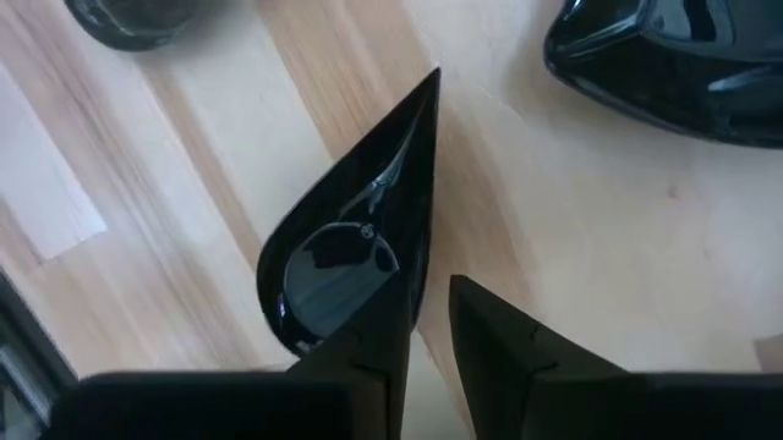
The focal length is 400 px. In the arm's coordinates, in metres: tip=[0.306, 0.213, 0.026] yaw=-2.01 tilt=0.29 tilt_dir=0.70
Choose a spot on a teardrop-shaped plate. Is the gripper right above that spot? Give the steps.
Teardrop-shaped plate: at (355, 238)
Where the gripper would land: (440, 265)
Gap right in the picture ~ -0.020 m
Gap up in the picture ~ 0.013 m
Picture right, in the arm's axes = (cos(yaw), sin(yaw)) = (cos(-2.01), sin(-2.01)) = (-0.425, -0.905)
Picture up, in the arm's axes = (-sin(yaw), cos(yaw)) = (0.905, -0.425)
Move = gap right * picture right + gap up * picture up = -0.020 * (-0.425, -0.905) + 0.013 * (0.905, -0.425) = (0.020, 0.013) m
Target = tip + move = (0.306, 0.213) + (0.020, 0.013) = (0.326, 0.226) m
Length of the move = sqrt(0.020**2 + 0.013**2) = 0.024 m
Lined up (within 0.02 m)? 0.024 >= 0.02, so no
